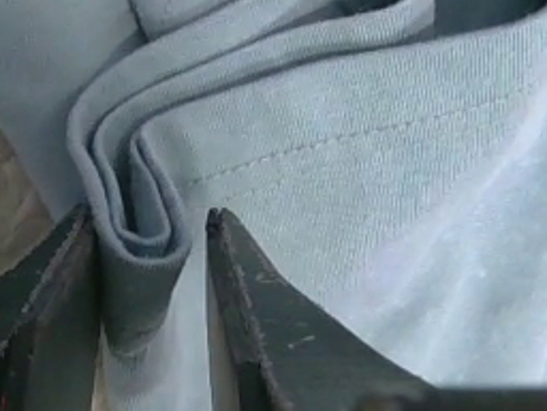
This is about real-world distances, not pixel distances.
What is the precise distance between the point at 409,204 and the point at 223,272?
7.3cm

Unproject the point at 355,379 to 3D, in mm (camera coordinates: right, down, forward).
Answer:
(7, 16, 79)

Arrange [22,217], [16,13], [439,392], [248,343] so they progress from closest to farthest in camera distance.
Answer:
1. [439,392]
2. [248,343]
3. [16,13]
4. [22,217]

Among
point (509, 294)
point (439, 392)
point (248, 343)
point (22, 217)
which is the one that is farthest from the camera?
point (509, 294)

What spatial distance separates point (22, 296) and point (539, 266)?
0.540 feet

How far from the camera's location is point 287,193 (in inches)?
6.61

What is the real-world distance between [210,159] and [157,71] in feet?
0.064

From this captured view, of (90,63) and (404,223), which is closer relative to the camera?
(90,63)

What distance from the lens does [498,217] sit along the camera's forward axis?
22.0cm

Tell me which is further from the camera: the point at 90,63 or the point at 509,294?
the point at 509,294

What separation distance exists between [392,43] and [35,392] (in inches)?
3.83

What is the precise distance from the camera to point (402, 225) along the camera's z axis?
182mm

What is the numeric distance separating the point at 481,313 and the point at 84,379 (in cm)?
12.8

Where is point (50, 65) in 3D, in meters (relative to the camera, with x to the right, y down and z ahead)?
(-0.041, -0.026, 0.149)

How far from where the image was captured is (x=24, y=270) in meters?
0.107

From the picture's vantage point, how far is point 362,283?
190 millimetres

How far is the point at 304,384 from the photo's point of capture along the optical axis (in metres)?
0.076

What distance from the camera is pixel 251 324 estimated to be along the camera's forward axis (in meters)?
0.093

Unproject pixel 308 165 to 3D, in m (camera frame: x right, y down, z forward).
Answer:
(0.007, -0.008, 0.165)

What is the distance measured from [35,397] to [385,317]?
130 mm

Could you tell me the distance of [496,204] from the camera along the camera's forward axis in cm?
21.7

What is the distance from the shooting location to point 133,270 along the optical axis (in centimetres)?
14.3

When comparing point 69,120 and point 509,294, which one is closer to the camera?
point 69,120
